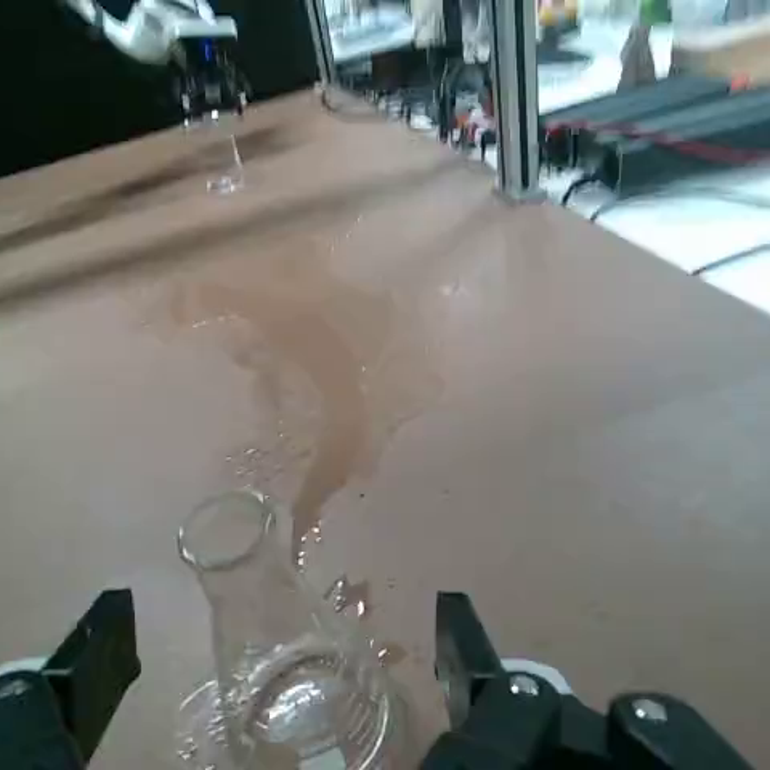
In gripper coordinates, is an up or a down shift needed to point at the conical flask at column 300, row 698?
down
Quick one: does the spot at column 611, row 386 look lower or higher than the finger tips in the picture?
higher
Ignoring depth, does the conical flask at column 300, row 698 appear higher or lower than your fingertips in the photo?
lower
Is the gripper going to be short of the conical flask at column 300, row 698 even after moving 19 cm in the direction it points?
no
